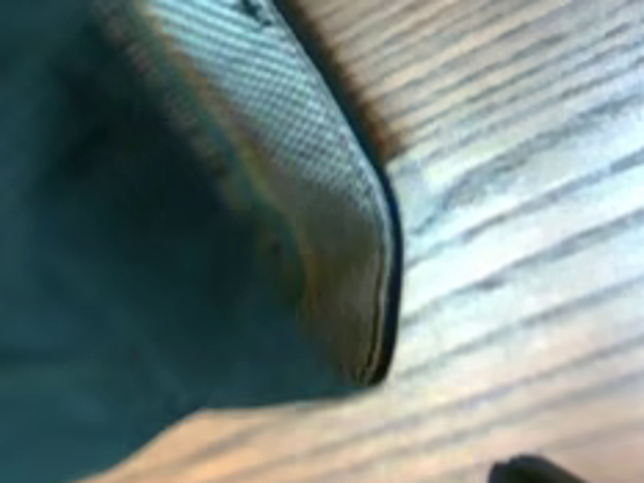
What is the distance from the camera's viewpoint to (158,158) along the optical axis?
0.164 m

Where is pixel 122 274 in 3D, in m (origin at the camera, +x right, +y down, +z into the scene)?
(-0.040, 0.007, 0.180)

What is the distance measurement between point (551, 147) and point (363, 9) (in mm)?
38

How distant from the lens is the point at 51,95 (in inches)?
6.19

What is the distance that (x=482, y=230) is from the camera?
16.6cm

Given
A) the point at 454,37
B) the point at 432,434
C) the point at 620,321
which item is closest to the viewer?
the point at 454,37

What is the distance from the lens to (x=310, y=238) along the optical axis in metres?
0.171

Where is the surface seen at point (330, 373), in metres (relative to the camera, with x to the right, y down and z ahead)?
(0.001, 0.027, 0.190)

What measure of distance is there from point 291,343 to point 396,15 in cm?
7.3

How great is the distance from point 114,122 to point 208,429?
8.1 centimetres

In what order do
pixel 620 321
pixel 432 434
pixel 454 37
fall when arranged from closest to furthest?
1. pixel 454 37
2. pixel 620 321
3. pixel 432 434

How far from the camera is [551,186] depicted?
15.9cm

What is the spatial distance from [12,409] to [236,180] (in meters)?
0.089

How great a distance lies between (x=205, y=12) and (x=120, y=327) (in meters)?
0.074

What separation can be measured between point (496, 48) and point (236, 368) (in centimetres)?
8.6

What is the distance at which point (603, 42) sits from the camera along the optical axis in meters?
0.143

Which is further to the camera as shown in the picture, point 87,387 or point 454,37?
point 87,387

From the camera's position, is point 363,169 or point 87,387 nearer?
point 363,169

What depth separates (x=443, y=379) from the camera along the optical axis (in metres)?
0.188

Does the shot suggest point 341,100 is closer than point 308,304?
Yes

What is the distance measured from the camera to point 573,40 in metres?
0.143

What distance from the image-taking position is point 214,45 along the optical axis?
0.489 ft

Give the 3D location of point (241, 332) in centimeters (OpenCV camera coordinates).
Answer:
(-1.7, 1.9, 18.6)
